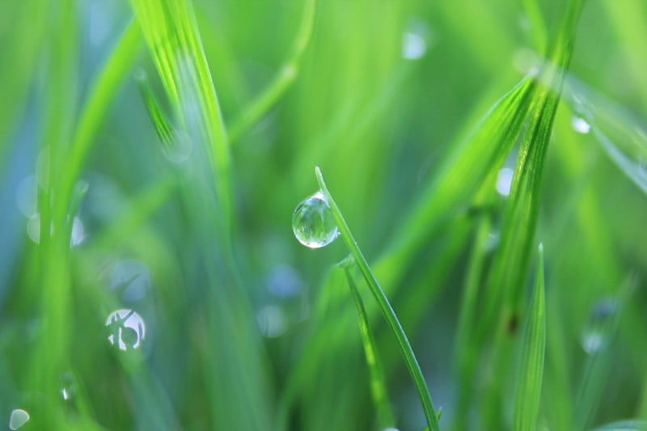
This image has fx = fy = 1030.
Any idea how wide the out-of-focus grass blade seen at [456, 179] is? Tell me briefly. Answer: My estimate is 0.1 inches.
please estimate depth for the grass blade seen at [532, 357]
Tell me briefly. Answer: Estimated at 2.3 inches.
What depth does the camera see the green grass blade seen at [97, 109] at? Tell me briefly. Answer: Looks like 2.6 inches.
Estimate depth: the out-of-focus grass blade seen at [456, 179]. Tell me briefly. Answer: It's 2.6 inches away.
